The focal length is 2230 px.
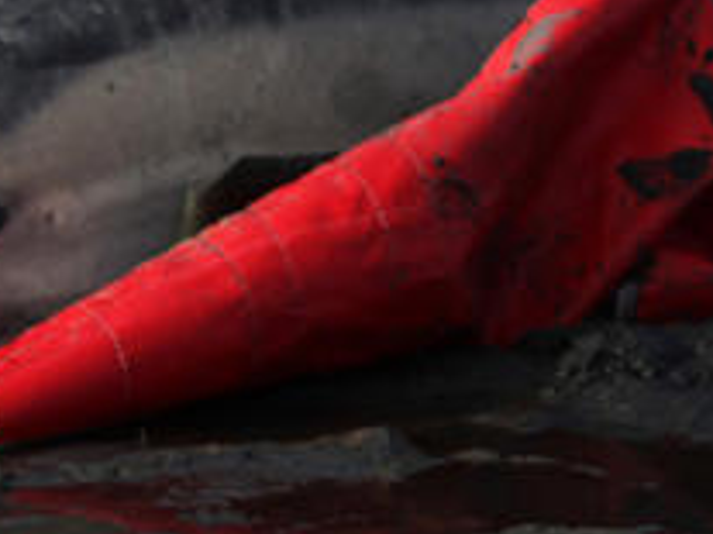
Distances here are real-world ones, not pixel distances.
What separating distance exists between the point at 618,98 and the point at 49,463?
157cm

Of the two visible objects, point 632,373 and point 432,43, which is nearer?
point 632,373

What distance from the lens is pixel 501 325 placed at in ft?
17.0

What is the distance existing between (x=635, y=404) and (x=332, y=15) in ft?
5.07

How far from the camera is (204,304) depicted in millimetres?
4806

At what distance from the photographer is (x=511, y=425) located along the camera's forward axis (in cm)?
474

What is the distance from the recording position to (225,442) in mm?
4726

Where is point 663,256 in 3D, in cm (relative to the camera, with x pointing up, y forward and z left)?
(3, 528, -73)

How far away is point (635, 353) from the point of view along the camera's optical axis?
16.3 ft

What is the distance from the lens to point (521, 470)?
4468mm

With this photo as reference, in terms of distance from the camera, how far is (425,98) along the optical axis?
578cm

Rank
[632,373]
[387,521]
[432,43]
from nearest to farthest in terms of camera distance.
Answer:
[387,521], [632,373], [432,43]

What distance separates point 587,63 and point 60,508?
163 centimetres

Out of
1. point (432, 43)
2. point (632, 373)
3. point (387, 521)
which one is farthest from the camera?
point (432, 43)

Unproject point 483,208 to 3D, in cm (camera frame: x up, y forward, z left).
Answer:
(13, 502, -29)

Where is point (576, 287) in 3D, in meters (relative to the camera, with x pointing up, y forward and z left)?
(-0.05, 5.22, -0.52)

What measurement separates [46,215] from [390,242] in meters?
1.04

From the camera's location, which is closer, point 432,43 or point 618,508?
point 618,508

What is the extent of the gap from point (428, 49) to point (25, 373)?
161 cm

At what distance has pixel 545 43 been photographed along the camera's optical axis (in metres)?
5.12

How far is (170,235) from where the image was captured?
5602 millimetres

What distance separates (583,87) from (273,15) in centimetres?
102
